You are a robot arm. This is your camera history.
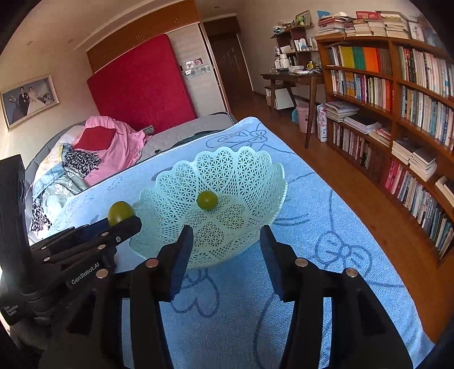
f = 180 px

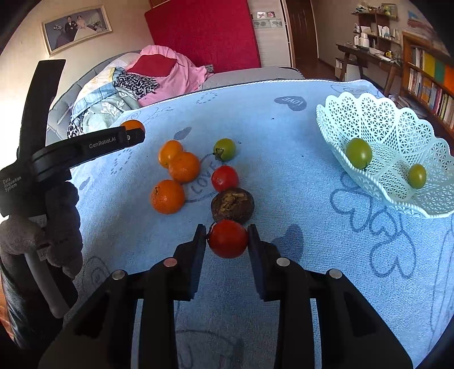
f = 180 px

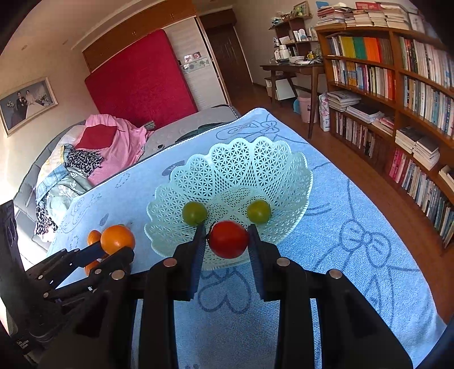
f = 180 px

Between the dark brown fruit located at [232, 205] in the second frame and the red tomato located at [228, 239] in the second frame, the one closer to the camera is the red tomato.
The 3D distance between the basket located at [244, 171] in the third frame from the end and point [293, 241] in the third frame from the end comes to 13.1 centimeters.
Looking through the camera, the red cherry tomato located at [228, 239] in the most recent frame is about 10.9 centimeters away.
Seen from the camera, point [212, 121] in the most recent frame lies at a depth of 162.3 centimeters.
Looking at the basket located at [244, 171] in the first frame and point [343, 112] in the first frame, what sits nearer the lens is the basket located at [244, 171] in the first frame.
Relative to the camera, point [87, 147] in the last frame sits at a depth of 129.3 centimeters.
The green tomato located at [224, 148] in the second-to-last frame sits 20.9 centimeters from the camera.
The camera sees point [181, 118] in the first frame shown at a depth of 281.5 centimeters.
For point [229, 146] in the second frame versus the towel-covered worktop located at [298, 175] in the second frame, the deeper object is point [229, 146] in the second frame.
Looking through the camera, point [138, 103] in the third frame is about 253.2 centimeters away.
